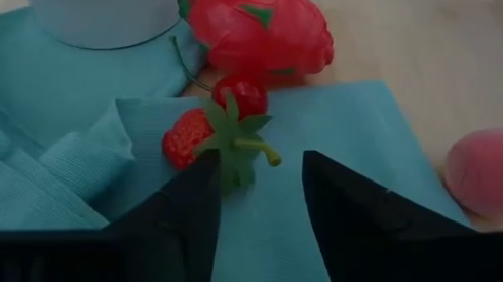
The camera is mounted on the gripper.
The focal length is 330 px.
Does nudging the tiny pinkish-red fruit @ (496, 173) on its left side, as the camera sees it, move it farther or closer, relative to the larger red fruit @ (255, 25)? Farther
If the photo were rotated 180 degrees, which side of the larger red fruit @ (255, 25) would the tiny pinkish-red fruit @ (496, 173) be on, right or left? Left
